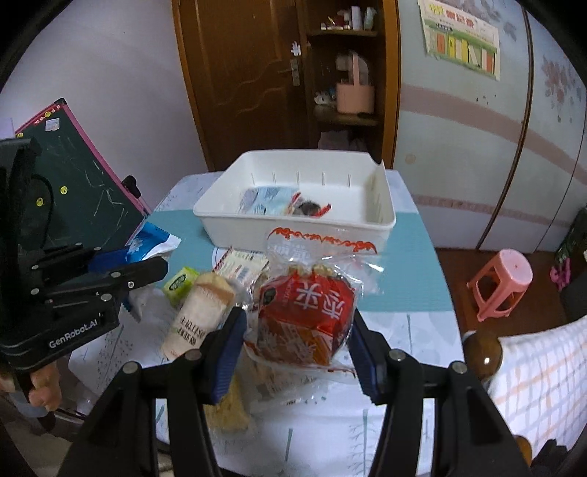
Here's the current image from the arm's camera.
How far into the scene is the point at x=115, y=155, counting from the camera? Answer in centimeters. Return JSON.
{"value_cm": 77.1}

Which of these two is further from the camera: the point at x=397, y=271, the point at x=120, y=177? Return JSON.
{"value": "point at x=120, y=177"}

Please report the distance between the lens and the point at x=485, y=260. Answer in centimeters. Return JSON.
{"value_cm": 108.6}

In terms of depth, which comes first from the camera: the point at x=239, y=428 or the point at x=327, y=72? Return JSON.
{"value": "point at x=239, y=428"}

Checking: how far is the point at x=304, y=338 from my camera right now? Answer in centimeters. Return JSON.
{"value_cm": 9.0}

